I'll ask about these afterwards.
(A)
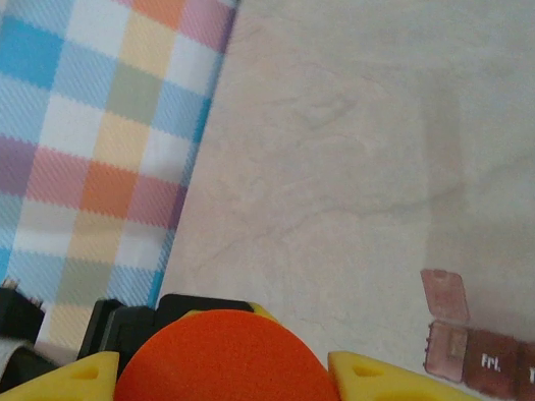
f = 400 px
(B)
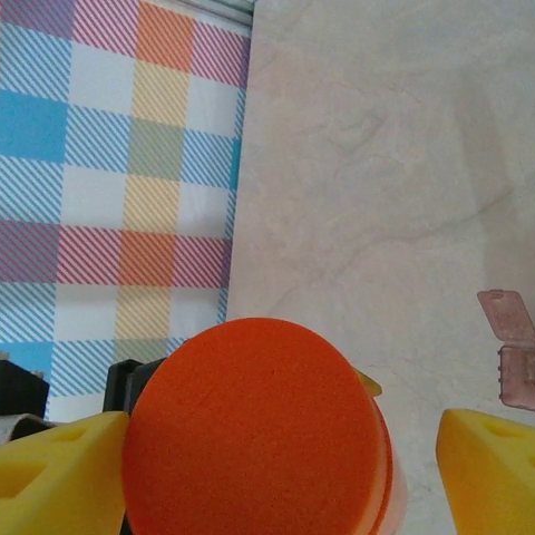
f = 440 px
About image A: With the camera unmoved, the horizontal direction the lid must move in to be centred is left.
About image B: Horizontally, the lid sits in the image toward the right.
